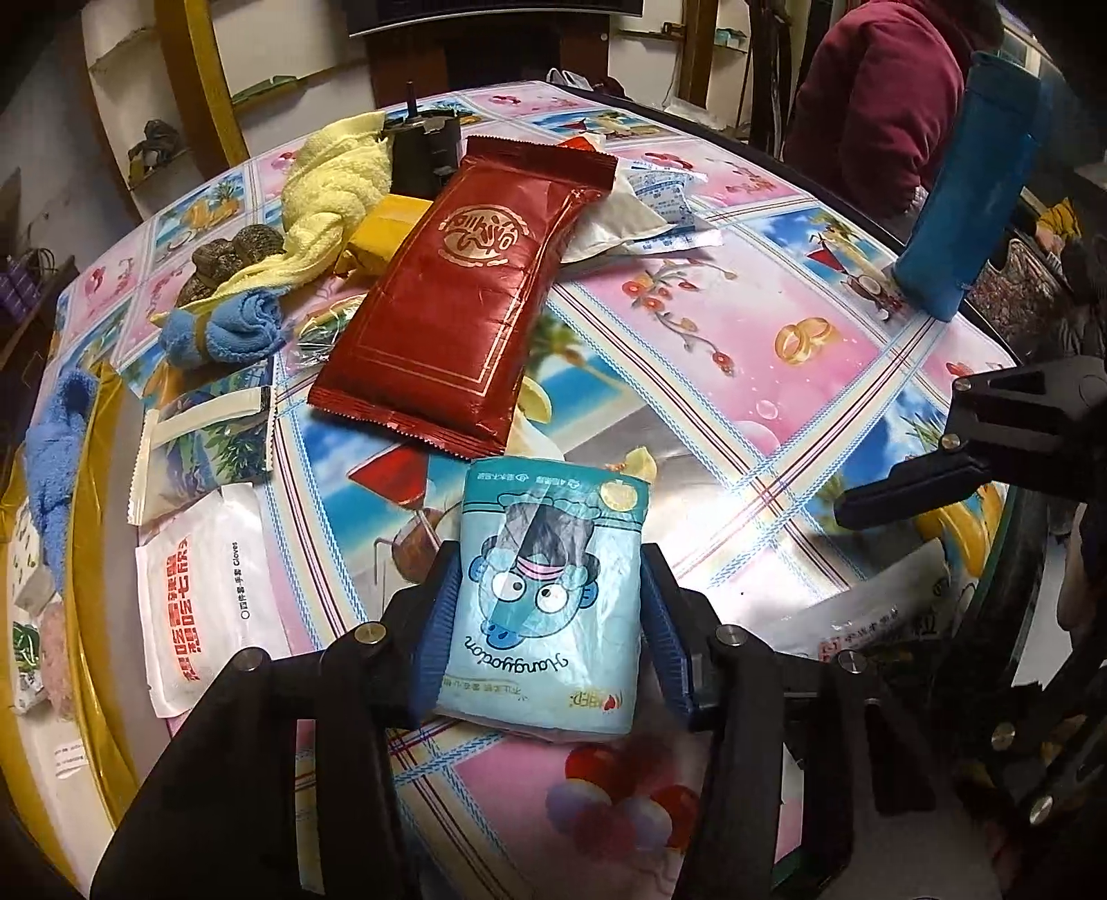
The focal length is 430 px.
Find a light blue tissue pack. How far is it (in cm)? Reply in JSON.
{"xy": [544, 645], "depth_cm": 9.4}
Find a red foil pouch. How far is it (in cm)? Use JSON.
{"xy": [428, 361], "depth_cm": 14.5}
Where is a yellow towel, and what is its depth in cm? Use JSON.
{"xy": [340, 176], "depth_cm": 18.5}
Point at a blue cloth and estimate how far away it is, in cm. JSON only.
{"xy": [243, 329], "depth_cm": 16.2}
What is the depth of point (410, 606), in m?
0.088
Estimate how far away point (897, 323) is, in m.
0.192
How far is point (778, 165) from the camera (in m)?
0.310
